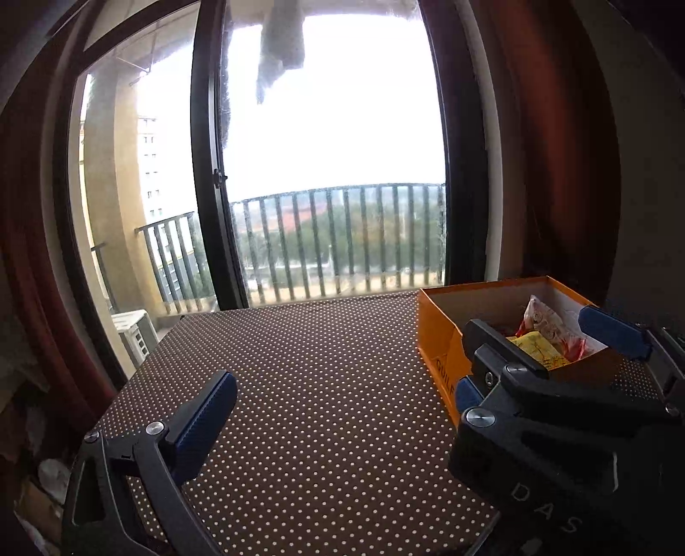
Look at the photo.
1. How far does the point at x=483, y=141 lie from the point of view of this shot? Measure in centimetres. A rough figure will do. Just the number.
59
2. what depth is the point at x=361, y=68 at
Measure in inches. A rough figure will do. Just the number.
24
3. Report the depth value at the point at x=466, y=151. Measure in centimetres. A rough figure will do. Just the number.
62
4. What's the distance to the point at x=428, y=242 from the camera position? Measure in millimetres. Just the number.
873
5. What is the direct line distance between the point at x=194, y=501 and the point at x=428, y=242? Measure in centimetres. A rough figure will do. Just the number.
92
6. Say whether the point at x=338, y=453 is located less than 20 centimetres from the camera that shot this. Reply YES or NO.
NO.
